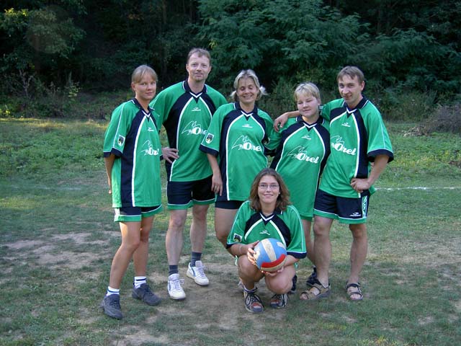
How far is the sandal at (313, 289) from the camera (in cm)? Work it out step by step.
Edges: (299, 298), (329, 285)
Real size across the line of sight ≈ 23.9 cm
Size in the image = √((329 − 299)² + (298 − 285)²) = 33 px
Focal length ≈ 520 px
Distance = focal length × real size / size in the image = 520 × 23.9 / 33 = 376.6 cm
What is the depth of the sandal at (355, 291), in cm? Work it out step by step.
Edges: (354, 282), (354, 300)
Real size across the line of sight ≈ 13.6 cm
Size in the image = 300 − 282 = 18 px
Distance = focal length × real size / size in the image = 520 × 13.6 / 18 = 392.9 cm
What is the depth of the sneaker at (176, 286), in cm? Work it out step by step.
Edges: (172, 274), (179, 300)
Real size across the line of sight ≈ 20.3 cm
Size in the image = √((179 − 172)² + (300 − 274)²) = 27 px
Distance = focal length × real size / size in the image = 520 × 20.3 / 27 = 391.0 cm
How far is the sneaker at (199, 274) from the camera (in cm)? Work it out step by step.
Edges: (195, 261), (205, 286)
Real size across the line of sight ≈ 21.3 cm
Size in the image = √((205 − 195)² + (286 − 261)²) = 27 px
Distance = focal length × real size / size in the image = 520 × 21.3 / 27 = 410.2 cm
